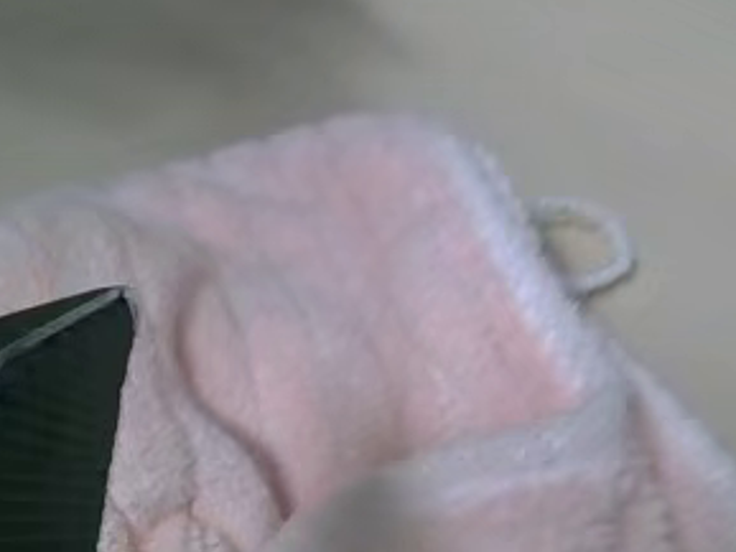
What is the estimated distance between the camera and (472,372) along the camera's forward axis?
0.206 meters

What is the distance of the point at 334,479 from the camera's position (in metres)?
0.187

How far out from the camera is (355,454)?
19.1 centimetres

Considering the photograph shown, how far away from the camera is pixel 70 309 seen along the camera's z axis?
93 millimetres
